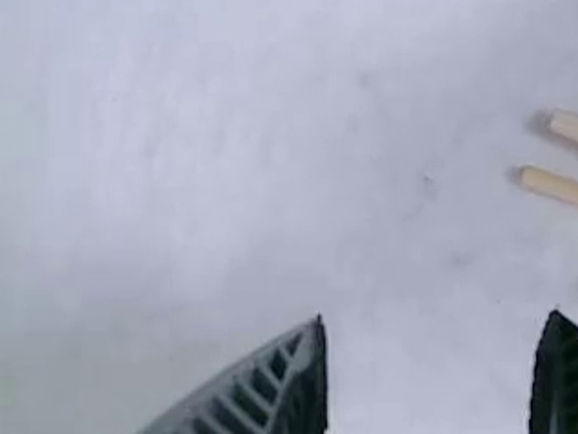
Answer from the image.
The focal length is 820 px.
**How far away from the viewer does the surface at 575,233 sit? Reply in plain English.**
The surface at 575,233 sits about 18.5 centimeters away.

**From where this photo was taken, how far away is the surface at 248,238? Reply in plain English.**
19.4 centimeters from the camera.

**In this picture, how far from the camera is the surface at 137,102? Reply in plain English.**
Depth: 20.5 centimeters.

**How far is the surface at 264,158 from where the picture was taken? Reply in plain English.**
Estimated at 19.8 centimeters.

